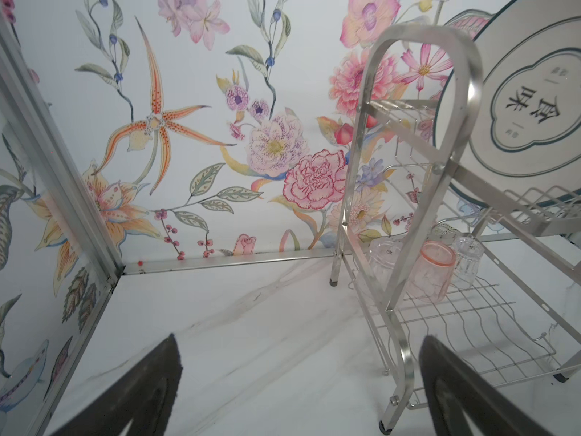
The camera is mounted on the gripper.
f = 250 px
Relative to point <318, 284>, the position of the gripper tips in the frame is lower.
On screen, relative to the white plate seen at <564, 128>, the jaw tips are lower.
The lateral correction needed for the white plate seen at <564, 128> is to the right.
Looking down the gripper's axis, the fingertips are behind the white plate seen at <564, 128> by 6.2 in.
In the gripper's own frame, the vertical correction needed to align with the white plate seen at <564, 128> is 2.1 in up.
